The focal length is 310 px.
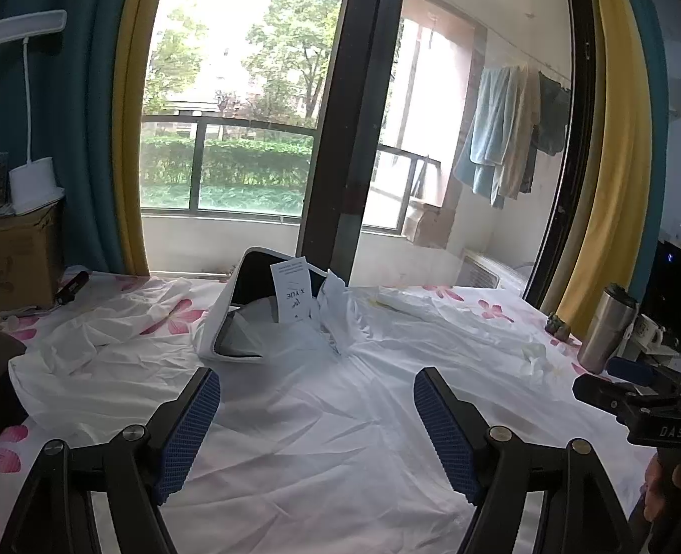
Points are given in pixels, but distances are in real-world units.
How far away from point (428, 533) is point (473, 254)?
7.643 ft

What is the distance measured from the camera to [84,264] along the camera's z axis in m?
0.40

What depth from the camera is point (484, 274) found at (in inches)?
83.54

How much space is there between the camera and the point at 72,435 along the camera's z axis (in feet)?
0.53

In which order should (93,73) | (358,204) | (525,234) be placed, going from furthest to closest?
1. (525,234)
2. (358,204)
3. (93,73)

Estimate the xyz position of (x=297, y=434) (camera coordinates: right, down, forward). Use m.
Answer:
(-0.038, 0.143, 0.253)

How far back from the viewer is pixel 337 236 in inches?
23.83

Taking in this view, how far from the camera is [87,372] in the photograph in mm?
234

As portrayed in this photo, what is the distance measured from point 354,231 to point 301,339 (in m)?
0.30

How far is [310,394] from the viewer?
0.999ft

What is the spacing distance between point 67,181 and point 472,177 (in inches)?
67.03

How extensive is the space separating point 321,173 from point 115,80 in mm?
383

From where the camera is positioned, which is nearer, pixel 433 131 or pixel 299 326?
pixel 299 326

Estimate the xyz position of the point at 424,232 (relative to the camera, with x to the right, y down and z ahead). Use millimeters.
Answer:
(619, -327, 2196)

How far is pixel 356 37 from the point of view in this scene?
0.45 meters

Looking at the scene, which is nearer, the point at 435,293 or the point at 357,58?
the point at 357,58

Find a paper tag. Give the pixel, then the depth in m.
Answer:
(291,290), 0.409 m

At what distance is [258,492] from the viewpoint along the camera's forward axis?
18.9 centimetres
